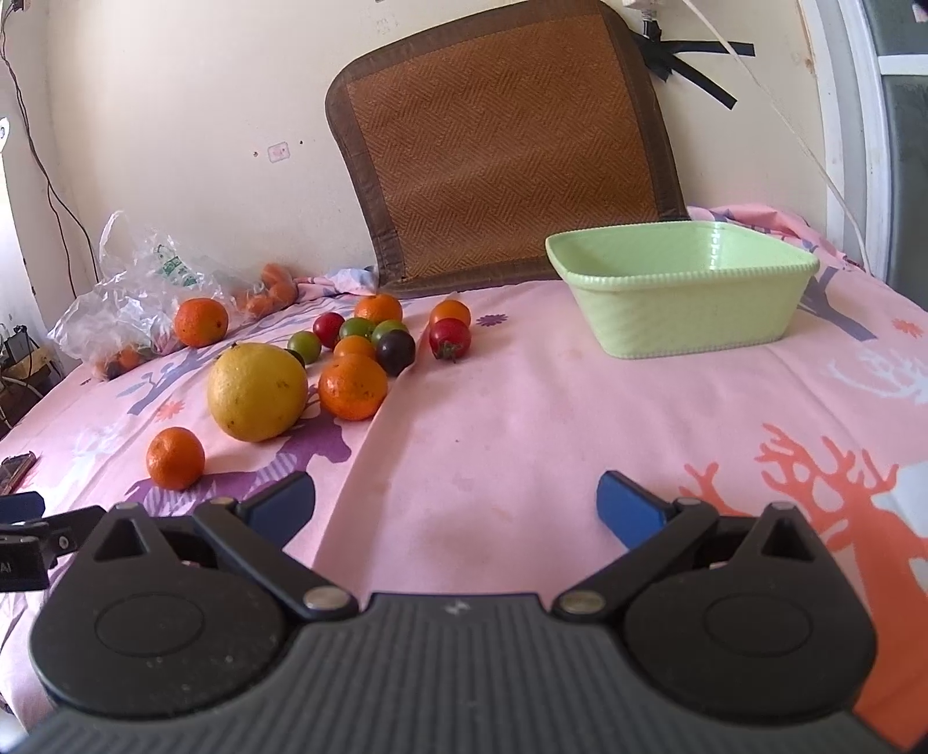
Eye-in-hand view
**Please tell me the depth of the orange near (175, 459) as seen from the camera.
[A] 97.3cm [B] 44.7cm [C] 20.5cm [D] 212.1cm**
C

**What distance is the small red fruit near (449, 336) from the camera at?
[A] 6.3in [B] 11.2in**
B

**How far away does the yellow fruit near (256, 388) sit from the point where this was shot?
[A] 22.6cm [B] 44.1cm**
A

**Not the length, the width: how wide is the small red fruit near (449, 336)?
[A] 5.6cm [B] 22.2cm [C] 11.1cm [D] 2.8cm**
D

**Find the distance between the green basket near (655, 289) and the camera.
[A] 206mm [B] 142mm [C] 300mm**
A

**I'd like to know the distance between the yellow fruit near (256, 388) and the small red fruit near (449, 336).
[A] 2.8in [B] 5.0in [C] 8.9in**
B

